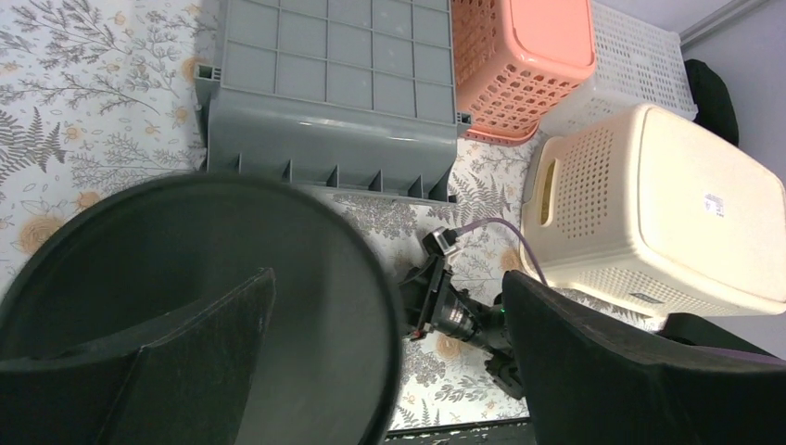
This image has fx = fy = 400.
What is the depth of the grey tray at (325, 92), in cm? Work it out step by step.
Physical size: about 27.2 cm
Edge pixels: (198, 101), (454, 101)
Apparent size = 454 - 198 = 256 px
Depth = focal length * physical size / apparent size = 400 * 27.2 / 256 = 42.5 cm
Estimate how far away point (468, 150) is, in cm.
65.8
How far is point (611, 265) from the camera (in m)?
0.532
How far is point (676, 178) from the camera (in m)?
0.535
